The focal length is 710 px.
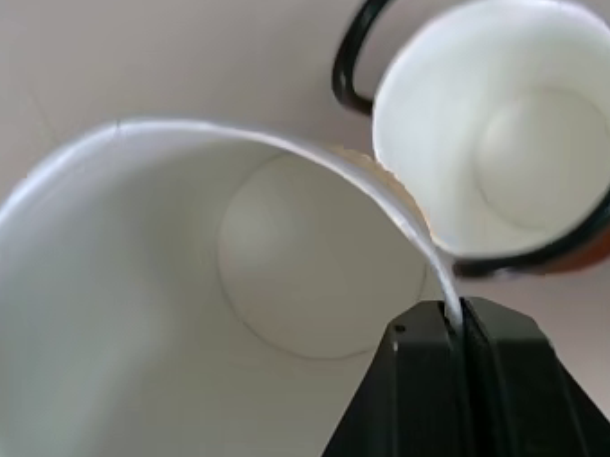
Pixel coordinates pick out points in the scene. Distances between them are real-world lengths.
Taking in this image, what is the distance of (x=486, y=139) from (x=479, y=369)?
9.38 inches

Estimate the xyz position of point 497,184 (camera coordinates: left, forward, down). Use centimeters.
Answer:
(-8.3, 29.8, -1.9)

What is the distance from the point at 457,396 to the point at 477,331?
0.01 meters

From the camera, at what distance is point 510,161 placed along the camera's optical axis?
29.5cm

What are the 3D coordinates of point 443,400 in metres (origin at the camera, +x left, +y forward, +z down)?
(-0.014, 0.068, 0.017)

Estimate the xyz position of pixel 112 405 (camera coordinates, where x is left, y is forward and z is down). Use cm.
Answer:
(3.3, 12.5, 3.1)

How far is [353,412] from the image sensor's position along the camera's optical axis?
0.229ft

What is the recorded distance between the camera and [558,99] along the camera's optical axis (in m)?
0.28

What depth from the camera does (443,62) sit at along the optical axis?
22.5 centimetres

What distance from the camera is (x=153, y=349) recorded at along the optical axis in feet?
0.48

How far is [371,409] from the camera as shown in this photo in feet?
0.23

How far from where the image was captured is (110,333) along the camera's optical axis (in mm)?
134

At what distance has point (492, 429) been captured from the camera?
0.07 meters

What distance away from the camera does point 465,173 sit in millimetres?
290
